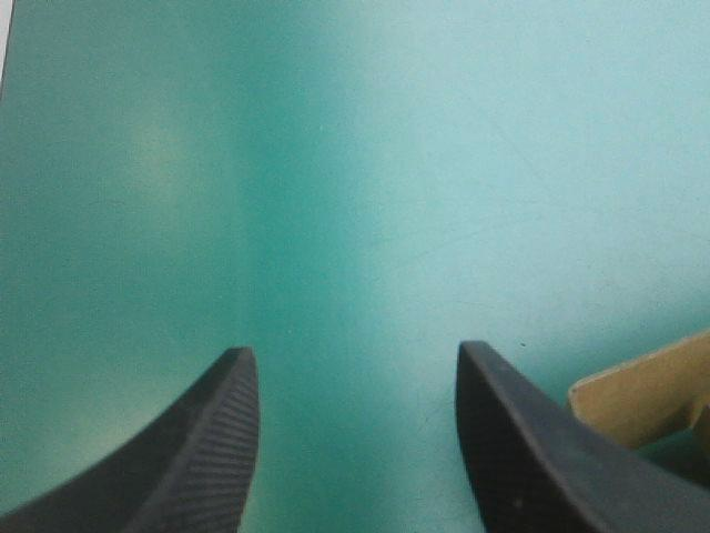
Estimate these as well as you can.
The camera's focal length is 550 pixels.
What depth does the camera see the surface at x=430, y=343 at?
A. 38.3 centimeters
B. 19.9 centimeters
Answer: A.
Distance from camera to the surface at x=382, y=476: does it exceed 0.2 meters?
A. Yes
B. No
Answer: A.
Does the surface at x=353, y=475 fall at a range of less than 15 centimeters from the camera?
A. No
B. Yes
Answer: A.
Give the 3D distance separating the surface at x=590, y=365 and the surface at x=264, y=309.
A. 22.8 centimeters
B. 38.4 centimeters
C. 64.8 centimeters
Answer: A.
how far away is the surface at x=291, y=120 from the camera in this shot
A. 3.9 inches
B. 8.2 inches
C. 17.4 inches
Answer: C.
